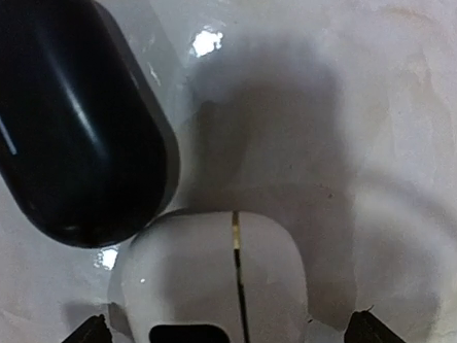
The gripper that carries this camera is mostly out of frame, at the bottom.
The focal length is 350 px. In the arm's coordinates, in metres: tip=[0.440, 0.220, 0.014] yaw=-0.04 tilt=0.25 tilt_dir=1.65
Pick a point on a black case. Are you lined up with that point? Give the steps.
Black case: pixel (65, 110)
Where the gripper would land: (229, 336)
Gap right in the image ≈ -0.030 m
Gap up in the image ≈ 0.067 m
Image right, in the arm's axes = (cos(yaw), sin(yaw)) = (cos(-0.04), sin(-0.04)) = (0.999, -0.040)
Image up, in the arm's axes = (-sin(yaw), cos(yaw)) = (0.040, 0.999)
Move = gap right × image right + gap up × image up = -0.030 × (0.999, -0.040) + 0.067 × (0.040, 0.999) = (-0.027, 0.068) m
Target = tip + move = (0.440, 0.220) + (-0.027, 0.068) = (0.413, 0.288) m
Length of the move = √((-0.027)² + 0.068²) = 0.073 m
Lined up (within 0.02 m)? 0.073 ≥ 0.02, so no
